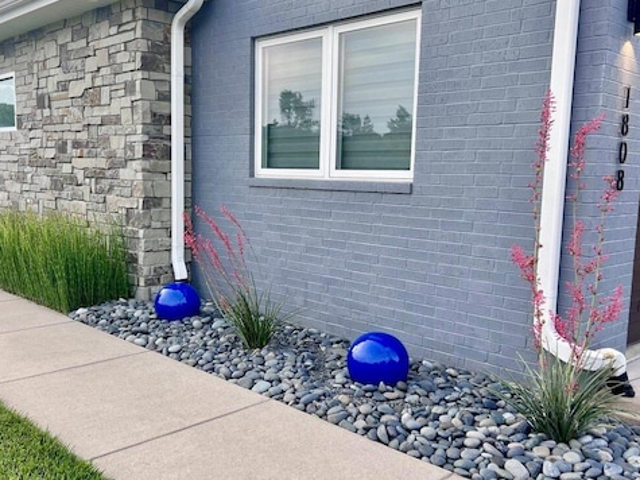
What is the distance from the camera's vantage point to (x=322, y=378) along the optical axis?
12.7 ft

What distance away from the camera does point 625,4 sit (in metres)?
3.43

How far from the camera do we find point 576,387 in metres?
3.12

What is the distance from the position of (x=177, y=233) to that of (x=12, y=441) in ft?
10.1

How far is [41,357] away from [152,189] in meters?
1.95

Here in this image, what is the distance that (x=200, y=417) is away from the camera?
3253mm

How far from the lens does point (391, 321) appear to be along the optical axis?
4.37 meters

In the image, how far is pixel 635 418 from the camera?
3.25 m

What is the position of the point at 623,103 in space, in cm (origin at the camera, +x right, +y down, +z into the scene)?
(171, -77, 351)

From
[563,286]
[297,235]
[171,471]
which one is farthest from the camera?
[297,235]

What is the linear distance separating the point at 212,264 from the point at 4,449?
3103 mm

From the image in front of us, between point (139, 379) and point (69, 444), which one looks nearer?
point (69, 444)

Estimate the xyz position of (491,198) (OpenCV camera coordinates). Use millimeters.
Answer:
(1047, -251, 3777)

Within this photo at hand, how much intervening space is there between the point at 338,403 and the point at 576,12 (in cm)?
250

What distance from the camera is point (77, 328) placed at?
496cm

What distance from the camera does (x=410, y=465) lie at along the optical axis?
9.18ft

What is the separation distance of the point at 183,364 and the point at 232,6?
3.12 m

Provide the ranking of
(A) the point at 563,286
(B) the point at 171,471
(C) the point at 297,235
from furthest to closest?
(C) the point at 297,235 > (A) the point at 563,286 > (B) the point at 171,471

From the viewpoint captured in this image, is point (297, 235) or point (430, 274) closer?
point (430, 274)

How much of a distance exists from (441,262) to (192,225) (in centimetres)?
278

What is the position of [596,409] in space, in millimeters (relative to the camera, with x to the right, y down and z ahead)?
(1364, 837, 3053)

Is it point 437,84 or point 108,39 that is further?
point 108,39

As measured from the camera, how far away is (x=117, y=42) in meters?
5.61
